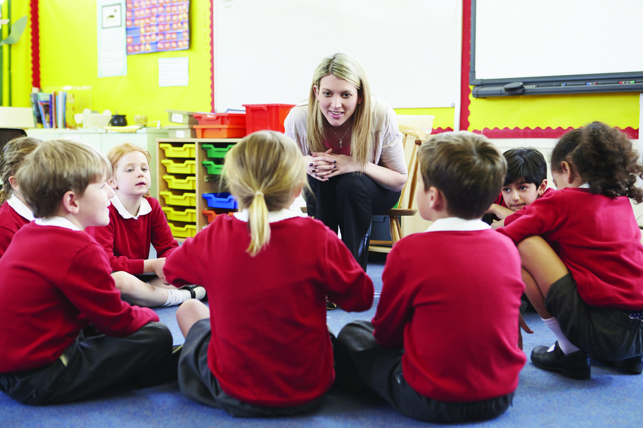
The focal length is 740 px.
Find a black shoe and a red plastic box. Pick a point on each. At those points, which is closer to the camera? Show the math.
Black shoe: at (562, 362), depth: about 196.7 cm
Red plastic box: at (220, 118), depth: about 398.7 cm
Depths: 196.7 < 398.7
Answer: black shoe
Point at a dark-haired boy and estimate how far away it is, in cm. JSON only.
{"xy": [445, 299], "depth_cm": 158.5}
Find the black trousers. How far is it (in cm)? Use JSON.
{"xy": [394, 383], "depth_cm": 169.5}
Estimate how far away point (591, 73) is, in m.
3.36
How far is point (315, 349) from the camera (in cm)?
165.4
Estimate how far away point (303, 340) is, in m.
1.63
